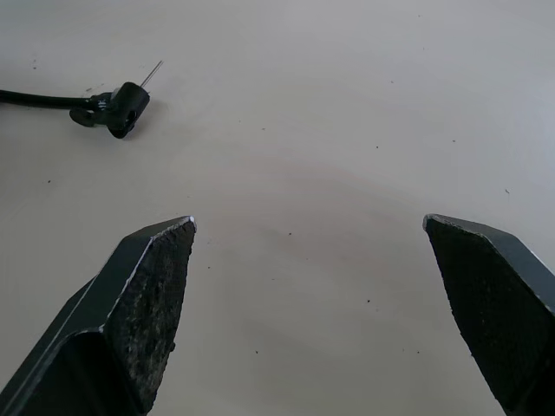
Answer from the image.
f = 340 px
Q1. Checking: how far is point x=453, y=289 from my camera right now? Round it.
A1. 3 inches

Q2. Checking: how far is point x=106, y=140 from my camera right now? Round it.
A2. 8 inches

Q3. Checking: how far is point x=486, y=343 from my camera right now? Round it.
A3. 3 inches

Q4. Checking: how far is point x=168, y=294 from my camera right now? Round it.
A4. 3 inches

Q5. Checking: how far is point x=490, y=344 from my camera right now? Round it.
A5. 3 inches

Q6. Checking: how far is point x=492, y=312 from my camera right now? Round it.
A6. 3 inches

